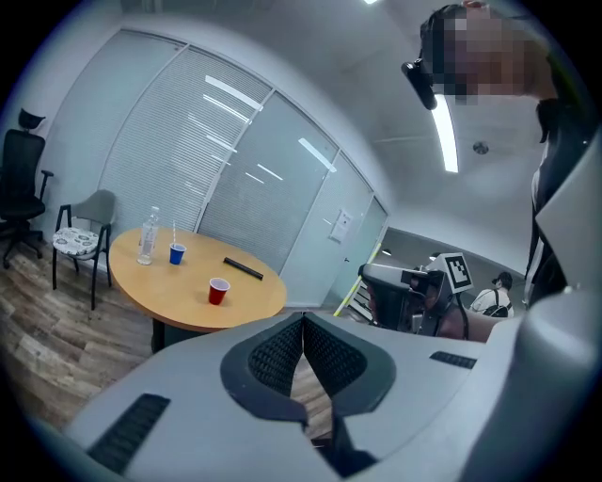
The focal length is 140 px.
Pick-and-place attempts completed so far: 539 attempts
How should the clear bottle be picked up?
Grip it gently around the middle and keep it upright so it doesn't get crushed or tip over.
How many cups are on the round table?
Two cups.
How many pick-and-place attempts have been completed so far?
So far, 539 attempts have been completed.
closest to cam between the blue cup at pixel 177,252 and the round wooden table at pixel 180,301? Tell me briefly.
the round wooden table
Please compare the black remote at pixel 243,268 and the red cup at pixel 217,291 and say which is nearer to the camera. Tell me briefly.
The red cup is nearer.
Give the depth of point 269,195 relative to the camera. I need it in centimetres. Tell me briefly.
Depth: 146 centimeters.
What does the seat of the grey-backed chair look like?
It is white with a dark printed pattern.
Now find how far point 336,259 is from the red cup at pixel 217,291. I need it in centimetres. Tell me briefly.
Straight line: 210 centimeters.
